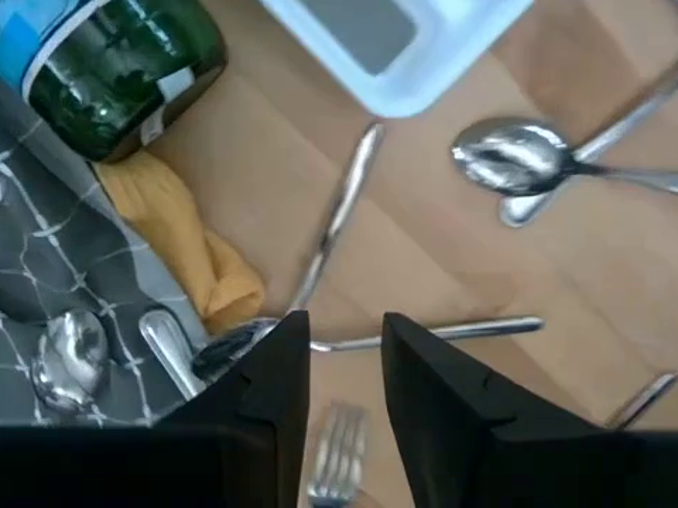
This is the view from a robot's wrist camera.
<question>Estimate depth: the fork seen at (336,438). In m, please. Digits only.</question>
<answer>0.298</answer>
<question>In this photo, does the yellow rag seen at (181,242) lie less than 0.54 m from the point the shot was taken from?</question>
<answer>Yes.</answer>
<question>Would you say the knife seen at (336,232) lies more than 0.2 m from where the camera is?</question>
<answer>Yes.</answer>
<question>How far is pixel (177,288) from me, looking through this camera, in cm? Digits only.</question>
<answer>23.2</answer>
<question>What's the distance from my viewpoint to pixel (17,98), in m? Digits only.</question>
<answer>0.173</answer>
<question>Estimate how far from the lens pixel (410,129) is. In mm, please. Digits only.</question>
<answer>242</answer>
